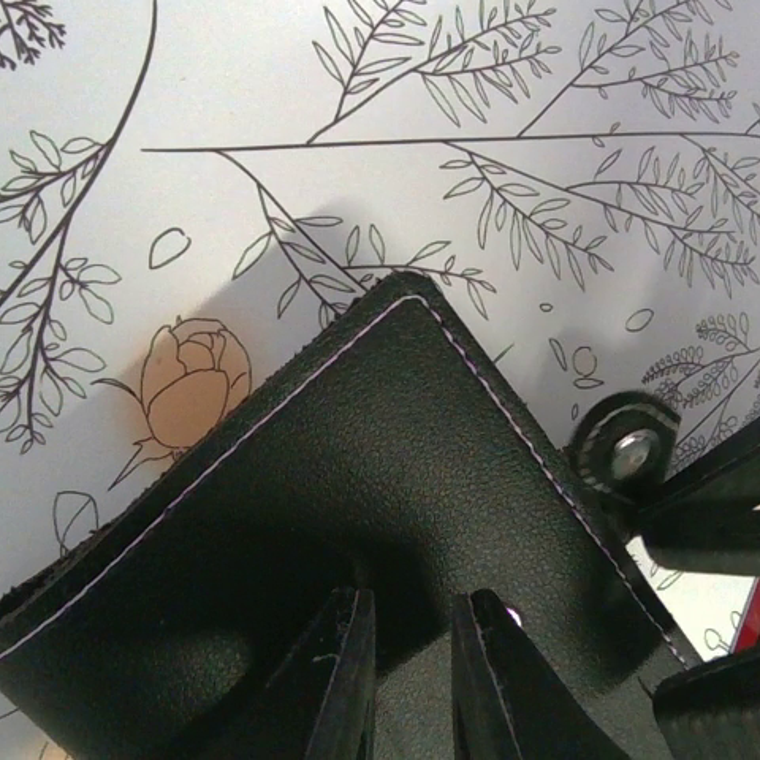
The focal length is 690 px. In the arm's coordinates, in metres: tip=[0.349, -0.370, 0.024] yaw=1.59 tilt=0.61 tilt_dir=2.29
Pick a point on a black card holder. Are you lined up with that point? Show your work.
Black card holder: at (382, 482)
Spot straight below the gripper: (406, 618)
Gap right in the image ≈ -0.004 m
Gap up in the image ≈ 0.021 m
Image right, in the arm's axes = (cos(yaw), sin(yaw)) = (cos(1.59), sin(1.59)) = (-0.019, 1.000)
Image up, in the arm's axes = (-sin(yaw), cos(yaw)) = (-1.000, -0.019)
Move = gap right * image right + gap up * image up = -0.004 * (-0.019, 1.000) + 0.021 * (-1.000, -0.019) = (-0.021, -0.004) m
Goal = tip + move = (0.349, -0.370) + (-0.021, -0.004) = (0.328, -0.374) m
Length of the move = sqrt((-0.021)^2 + (-0.004)^2) = 0.021 m
Lined up (within 0.02 m)? 0.021 >= 0.02, so no
